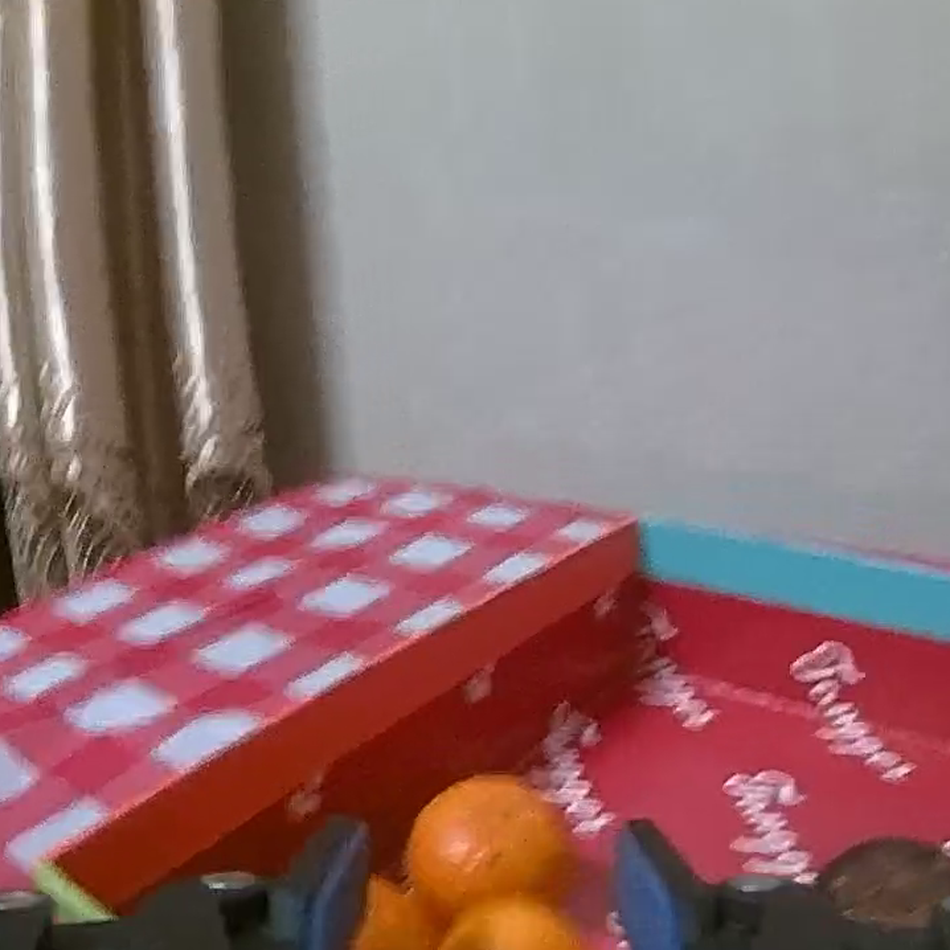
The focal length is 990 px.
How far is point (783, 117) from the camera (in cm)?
45.5
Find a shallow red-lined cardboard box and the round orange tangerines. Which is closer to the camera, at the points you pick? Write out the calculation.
Shallow red-lined cardboard box: at (873, 589), depth ≈ 29.6 cm
Round orange tangerines: at (490, 850), depth ≈ 21.4 cm
Compare the depths: 21.4 < 29.6
Answer: round orange tangerines
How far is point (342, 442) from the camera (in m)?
0.697
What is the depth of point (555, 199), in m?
0.544
